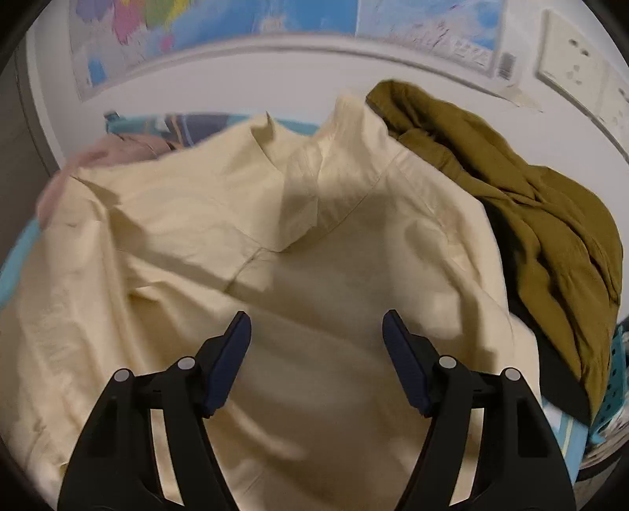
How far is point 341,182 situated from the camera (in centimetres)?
17.0

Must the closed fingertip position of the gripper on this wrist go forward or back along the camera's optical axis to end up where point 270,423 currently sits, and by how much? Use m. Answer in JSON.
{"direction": "back", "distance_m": 0.025}

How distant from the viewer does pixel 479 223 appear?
0.388 ft

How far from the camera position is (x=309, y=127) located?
0.891 feet

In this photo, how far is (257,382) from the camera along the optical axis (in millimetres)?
114

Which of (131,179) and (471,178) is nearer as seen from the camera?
(471,178)

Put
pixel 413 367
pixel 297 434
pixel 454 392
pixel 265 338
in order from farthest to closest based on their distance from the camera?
pixel 265 338 > pixel 297 434 > pixel 413 367 > pixel 454 392

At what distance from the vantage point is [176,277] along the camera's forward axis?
14.5cm

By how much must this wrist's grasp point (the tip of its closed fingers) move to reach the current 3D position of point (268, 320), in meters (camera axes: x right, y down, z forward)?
(-0.028, 0.002, 0.007)

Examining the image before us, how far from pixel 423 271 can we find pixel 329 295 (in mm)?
58

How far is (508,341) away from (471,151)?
0.14 metres

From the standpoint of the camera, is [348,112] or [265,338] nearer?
[265,338]

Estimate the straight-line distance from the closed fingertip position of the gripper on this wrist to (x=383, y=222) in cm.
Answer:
7.5

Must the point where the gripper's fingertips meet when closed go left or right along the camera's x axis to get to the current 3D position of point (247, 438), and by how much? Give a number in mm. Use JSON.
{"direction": "left", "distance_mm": 36}

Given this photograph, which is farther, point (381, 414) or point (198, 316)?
point (198, 316)

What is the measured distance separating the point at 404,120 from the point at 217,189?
18.3 centimetres

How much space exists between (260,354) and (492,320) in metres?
0.13

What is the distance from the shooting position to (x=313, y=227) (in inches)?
6.65

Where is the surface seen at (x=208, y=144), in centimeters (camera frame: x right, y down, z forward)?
(-10.5, -11.0, 20.7)

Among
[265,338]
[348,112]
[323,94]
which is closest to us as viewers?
[265,338]

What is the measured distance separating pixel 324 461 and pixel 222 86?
1.319ft

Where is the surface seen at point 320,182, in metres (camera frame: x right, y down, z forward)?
(0.005, -0.054, 0.177)

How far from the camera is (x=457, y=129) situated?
16.1cm

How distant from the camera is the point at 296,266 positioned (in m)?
0.16

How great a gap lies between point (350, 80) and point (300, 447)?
31.2 cm

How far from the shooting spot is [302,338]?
13.2 cm

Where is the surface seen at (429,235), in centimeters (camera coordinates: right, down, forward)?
(6.9, -1.2, 13.5)
